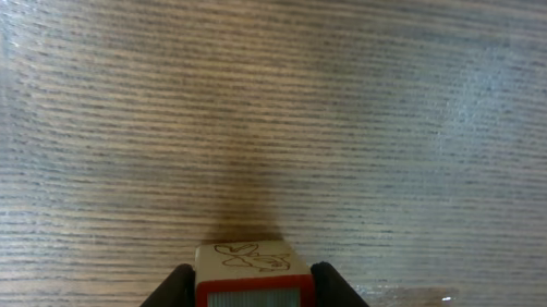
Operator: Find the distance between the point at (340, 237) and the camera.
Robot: 122 mm
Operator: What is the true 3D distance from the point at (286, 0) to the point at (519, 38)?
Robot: 71 mm
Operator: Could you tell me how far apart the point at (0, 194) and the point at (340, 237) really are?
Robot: 105 mm
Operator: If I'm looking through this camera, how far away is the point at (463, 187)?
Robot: 124 mm
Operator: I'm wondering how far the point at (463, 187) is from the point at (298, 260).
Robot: 67 mm
